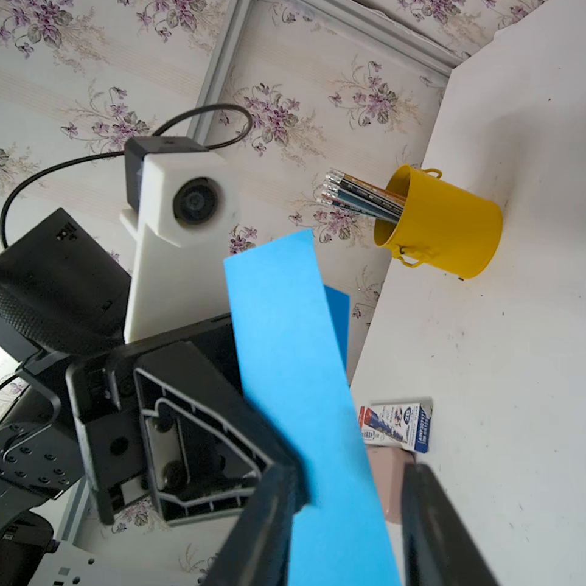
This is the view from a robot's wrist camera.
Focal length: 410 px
Question: To widen the gripper's gap from the yellow pencil cup near (446,232), is a move to the left or to the right needed?
Answer: left

Question: Moving forward 100 millimetres, would the gripper's fingertips go farther than the yellow pencil cup near (446,232)? (Y/N)
Answer: N

